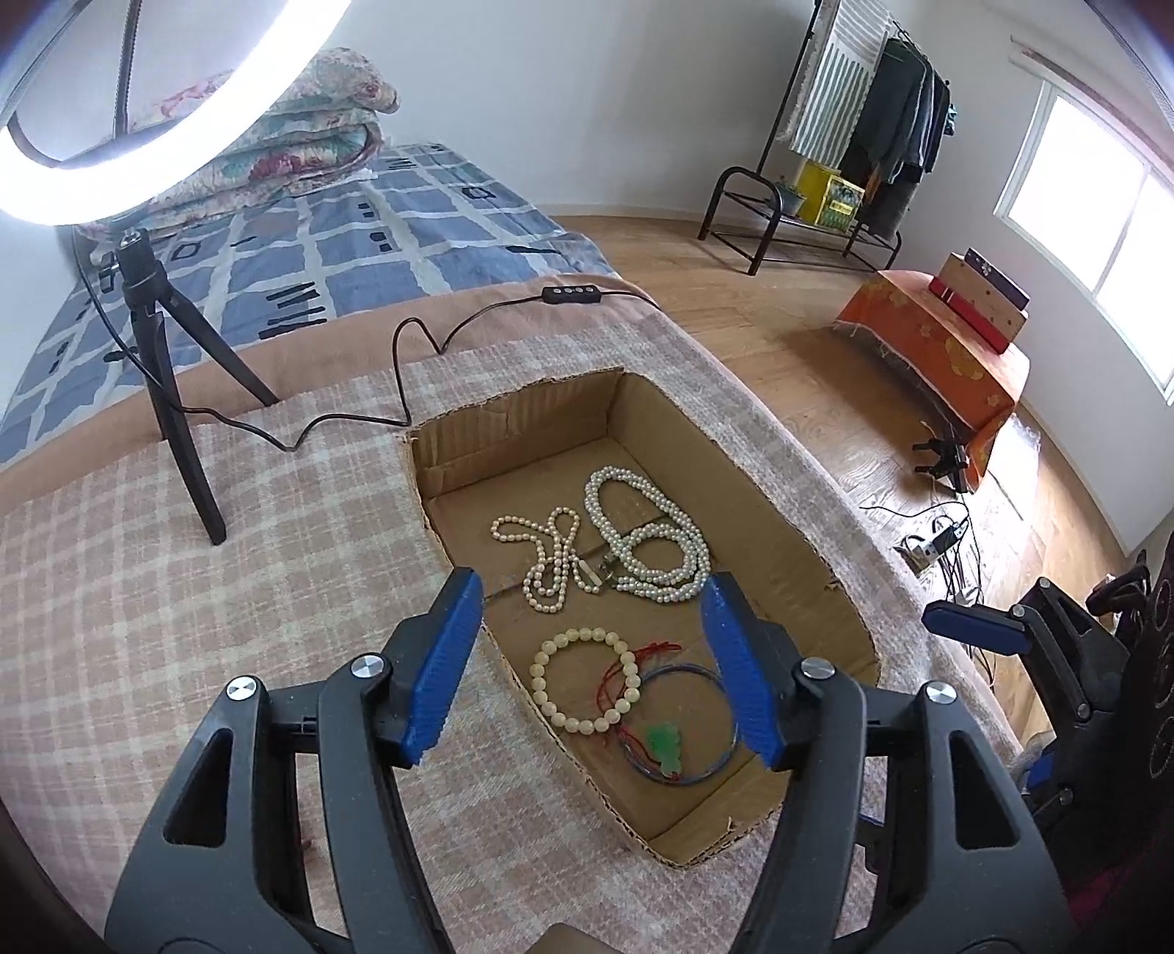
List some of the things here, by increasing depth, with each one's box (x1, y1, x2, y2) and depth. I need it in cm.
1. white pearl necklace: [529, 627, 641, 736]; 20.1 cm
2. white pearl necklace: [491, 507, 603, 614]; 26.3 cm
3. white pearl necklace: [585, 466, 711, 604]; 27.7 cm
4. cardboard box: [412, 370, 878, 866]; 31.0 cm
5. orange tablecloth: [837, 271, 1029, 490]; 124.4 cm
6. yellow box: [796, 161, 864, 231]; 158.5 cm

